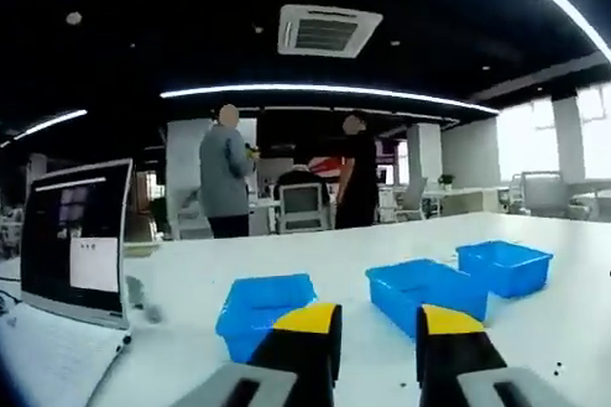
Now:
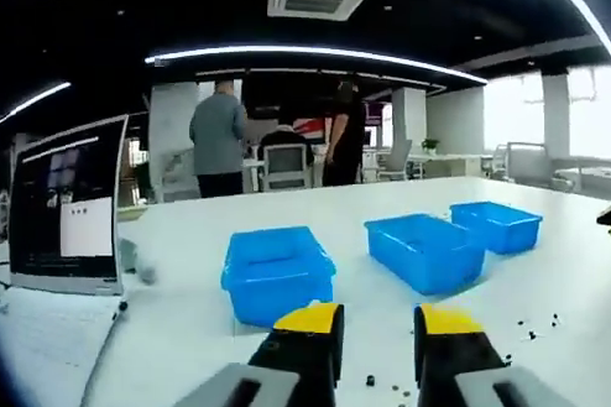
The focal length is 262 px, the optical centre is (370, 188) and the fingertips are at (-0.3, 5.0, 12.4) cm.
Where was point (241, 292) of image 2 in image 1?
[233, 339]
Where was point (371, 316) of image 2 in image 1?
[370, 366]
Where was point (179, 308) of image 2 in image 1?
[181, 347]
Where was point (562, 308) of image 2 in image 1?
[567, 354]
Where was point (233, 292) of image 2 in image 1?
[227, 339]
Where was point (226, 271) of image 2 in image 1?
[223, 317]
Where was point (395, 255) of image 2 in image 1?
[395, 304]
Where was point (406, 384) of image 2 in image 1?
out of view
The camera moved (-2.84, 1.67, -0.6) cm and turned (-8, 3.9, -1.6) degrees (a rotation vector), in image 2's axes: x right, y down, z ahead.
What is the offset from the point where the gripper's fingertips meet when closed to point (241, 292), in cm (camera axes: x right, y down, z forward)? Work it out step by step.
In image 1: (233, 339)
Lens distortion: too large to triangulate
Estimated depth ≈ 22.0 cm
Right of the camera ≈ -12.7 cm
Down from the camera ≈ 10.2 cm
Offset = (right, down, depth) − fingertips = (-12.7, 10.2, 22.0) − (-0.3, 5.0, 12.4) = (-12.4, 5.2, 9.6) cm
If I closed now, would that point be between the fingertips? no
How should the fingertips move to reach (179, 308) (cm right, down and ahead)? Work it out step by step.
In image 1: (181, 347)
Lens distortion: too large to triangulate
Estimated depth ≈ 22.7 cm
Right of the camera ≈ -22.9 cm
Down from the camera ≈ 14.4 cm
Offset = (right, down, depth) − fingertips = (-22.9, 14.4, 22.7) − (-0.3, 5.0, 12.4) = (-22.6, 9.4, 10.3) cm
If I closed now, would that point be between the fingertips? no
